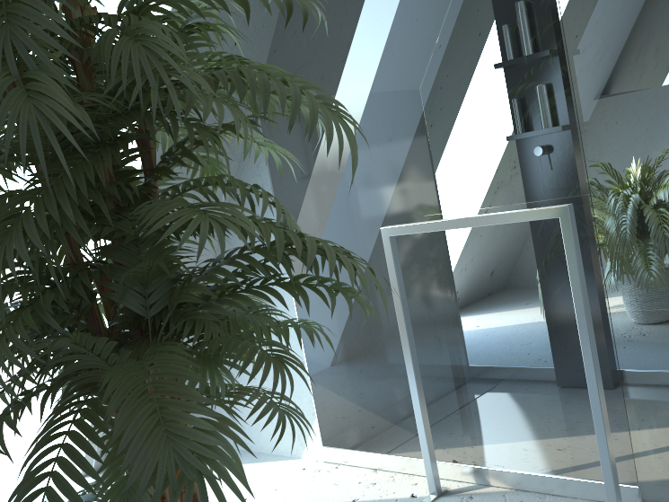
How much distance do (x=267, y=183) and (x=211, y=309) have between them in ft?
5.31

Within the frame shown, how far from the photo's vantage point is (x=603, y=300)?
212cm

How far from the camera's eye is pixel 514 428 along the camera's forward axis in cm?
240

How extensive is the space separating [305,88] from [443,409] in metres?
1.56

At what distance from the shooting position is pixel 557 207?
6.62 ft

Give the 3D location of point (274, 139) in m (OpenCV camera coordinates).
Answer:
(-0.22, -0.40, 2.86)

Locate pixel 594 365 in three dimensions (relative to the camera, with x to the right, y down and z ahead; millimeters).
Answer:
(672, 297, 2036)

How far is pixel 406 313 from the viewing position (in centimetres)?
245

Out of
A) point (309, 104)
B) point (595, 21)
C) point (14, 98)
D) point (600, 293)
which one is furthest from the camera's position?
point (595, 21)

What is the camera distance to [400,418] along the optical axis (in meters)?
2.70

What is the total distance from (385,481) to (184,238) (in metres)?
1.85

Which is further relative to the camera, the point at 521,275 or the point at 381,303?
the point at 381,303

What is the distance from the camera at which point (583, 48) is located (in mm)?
3044

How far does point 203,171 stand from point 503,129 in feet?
2.91

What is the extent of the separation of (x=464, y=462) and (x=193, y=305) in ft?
4.76

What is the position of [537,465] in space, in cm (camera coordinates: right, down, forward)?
(61, 64, 237)

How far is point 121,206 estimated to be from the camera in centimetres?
145

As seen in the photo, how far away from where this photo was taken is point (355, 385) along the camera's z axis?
2.82 m

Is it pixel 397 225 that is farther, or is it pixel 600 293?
pixel 397 225

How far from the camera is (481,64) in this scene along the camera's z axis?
2.23 metres

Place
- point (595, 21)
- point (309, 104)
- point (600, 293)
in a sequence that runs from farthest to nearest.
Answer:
1. point (595, 21)
2. point (600, 293)
3. point (309, 104)

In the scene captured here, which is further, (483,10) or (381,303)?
(381,303)

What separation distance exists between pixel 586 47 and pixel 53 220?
2.38 m
